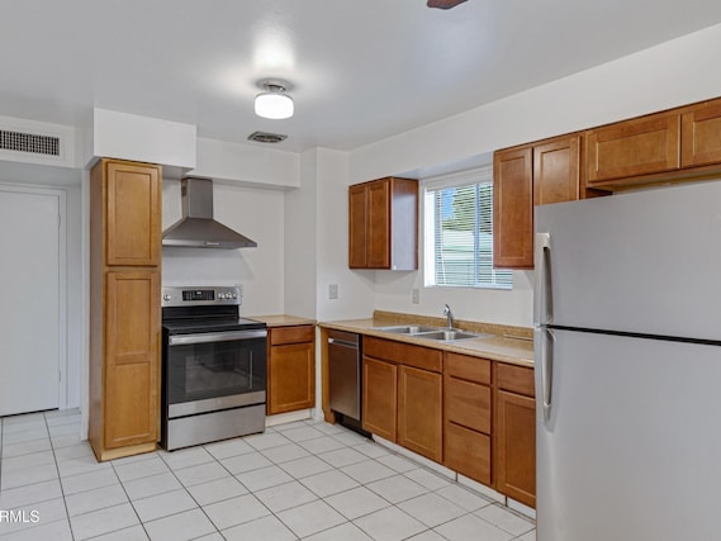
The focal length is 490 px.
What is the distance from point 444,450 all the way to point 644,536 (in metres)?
1.36

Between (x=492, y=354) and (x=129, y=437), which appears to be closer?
(x=492, y=354)

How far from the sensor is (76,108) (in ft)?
10.9

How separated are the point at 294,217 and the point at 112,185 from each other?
67.4 inches

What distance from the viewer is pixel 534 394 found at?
258cm

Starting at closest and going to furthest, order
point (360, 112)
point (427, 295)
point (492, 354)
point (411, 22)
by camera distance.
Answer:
point (411, 22), point (492, 354), point (360, 112), point (427, 295)

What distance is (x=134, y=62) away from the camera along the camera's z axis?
2.61 metres

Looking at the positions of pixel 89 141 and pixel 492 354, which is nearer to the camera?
pixel 492 354

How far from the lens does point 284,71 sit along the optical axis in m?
2.71

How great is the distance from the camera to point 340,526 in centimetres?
256

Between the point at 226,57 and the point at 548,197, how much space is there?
1909 millimetres

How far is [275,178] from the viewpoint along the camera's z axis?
4487 millimetres

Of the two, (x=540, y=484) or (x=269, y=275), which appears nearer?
(x=540, y=484)

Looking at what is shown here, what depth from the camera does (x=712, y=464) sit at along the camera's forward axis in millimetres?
1715

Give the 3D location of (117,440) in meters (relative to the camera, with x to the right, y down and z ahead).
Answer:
(-1.68, 1.17, 3.40)

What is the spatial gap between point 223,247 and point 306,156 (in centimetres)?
117

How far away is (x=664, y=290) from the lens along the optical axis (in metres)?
1.84

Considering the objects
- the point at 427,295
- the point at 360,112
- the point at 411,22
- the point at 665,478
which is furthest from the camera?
the point at 427,295

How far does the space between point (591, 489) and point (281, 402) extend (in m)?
2.66

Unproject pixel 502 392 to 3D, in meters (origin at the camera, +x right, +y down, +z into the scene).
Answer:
(0.78, 0.67, 2.74)

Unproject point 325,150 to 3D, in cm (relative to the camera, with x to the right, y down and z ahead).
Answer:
(-32, -108, 442)

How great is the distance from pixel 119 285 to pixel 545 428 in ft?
9.31

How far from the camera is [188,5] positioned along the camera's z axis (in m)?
2.03
